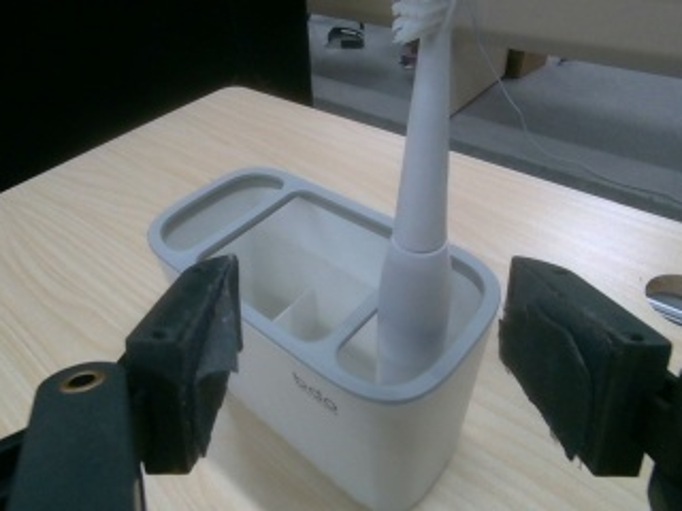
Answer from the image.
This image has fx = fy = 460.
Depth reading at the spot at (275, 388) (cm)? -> The z-distance from the camera to the spot at (275, 388) is 19.3 cm.
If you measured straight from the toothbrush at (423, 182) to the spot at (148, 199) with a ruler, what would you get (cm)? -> The spot at (148, 199) lies at a distance from the toothbrush at (423, 182) of about 36.6 cm.
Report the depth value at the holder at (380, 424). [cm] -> The depth of the holder at (380, 424) is 15.0 cm.
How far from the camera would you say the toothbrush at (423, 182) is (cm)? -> The camera sees the toothbrush at (423, 182) at a depth of 11.9 cm.
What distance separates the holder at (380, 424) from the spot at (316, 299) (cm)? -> The spot at (316, 299) lies at a distance from the holder at (380, 424) of about 13.7 cm.
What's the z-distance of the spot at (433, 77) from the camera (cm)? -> Seen from the camera, the spot at (433, 77) lies at a depth of 10.3 cm.
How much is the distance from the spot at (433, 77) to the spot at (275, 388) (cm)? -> The spot at (275, 388) lies at a distance from the spot at (433, 77) of about 13.9 cm.
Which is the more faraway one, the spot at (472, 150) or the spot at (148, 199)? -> Between the spot at (472, 150) and the spot at (148, 199), the object deeper in the scene is the spot at (472, 150).
